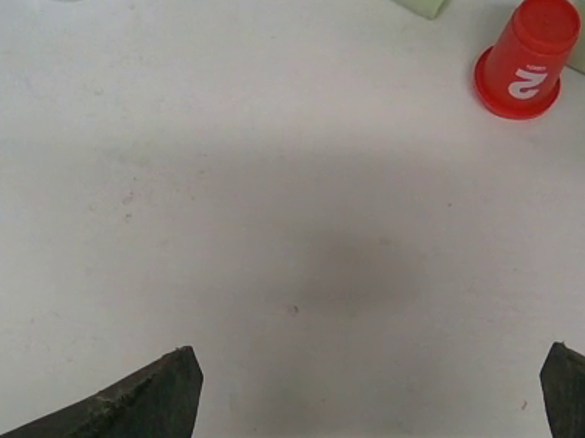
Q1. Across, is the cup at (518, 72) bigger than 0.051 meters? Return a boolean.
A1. False

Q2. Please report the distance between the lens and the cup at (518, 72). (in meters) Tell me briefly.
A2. Relative to the camera, the cup at (518, 72) sits at a depth of 0.222 meters.

